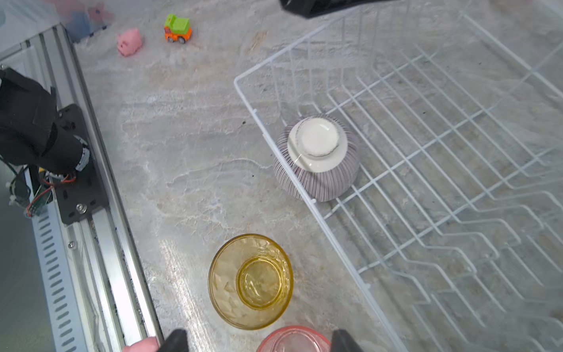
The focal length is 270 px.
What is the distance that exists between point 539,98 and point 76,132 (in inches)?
27.42

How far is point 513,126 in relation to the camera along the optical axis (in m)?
0.397

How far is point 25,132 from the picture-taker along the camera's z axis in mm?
288

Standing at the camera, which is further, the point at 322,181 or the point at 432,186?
the point at 432,186

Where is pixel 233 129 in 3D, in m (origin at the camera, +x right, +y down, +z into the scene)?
(-0.078, -0.067, 0.417)

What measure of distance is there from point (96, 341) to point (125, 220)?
15.1cm

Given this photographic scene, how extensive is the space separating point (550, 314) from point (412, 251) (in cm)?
14.7

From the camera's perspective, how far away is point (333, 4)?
16.3cm

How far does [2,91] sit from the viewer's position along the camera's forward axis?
27.3 cm

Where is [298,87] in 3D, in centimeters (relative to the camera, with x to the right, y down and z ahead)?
(2.4, -13.3, 44.0)

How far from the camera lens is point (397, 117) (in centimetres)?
41.0

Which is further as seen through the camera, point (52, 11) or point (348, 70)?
point (52, 11)

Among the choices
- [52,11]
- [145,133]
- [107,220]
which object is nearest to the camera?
[107,220]

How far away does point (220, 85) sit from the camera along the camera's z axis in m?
0.449

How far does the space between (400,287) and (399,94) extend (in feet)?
0.854

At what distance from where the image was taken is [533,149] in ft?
1.259

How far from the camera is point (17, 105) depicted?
0.283 meters

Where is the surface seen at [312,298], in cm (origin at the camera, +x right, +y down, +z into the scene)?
(3.6, 14.2, 32.5)

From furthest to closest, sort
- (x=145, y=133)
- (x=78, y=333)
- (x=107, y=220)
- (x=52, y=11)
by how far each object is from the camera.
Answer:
(x=52, y=11), (x=145, y=133), (x=107, y=220), (x=78, y=333)

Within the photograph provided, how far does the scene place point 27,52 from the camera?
19.59 inches

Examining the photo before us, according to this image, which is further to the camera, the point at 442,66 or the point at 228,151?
the point at 442,66

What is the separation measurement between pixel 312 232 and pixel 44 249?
1.272ft

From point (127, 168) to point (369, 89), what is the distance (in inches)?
15.46
